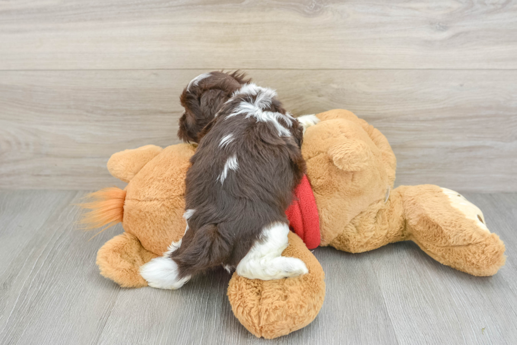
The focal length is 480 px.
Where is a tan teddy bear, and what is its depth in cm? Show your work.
Location: (340, 217)
Endpoints: (87, 220), (482, 217)
Apparent size = √((482 - 87)² + (220 - 217)²) = 395 px
Actual size ≈ 60.6 cm
Distance from the camera = focal length × actual size / apparent size = 480 × 60.6 / 395 = 73.6 cm
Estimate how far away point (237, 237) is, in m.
0.638
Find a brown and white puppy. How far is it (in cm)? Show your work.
Location: (238, 194)
Endpoints: (178, 287), (273, 91)
Apparent size = √((273 - 178)² + (287 - 91)²) = 218 px
Actual size ≈ 29.6 cm
Distance from the camera = focal length × actual size / apparent size = 480 × 29.6 / 218 = 65.2 cm
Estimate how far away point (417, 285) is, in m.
0.752
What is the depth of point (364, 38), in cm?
84.0
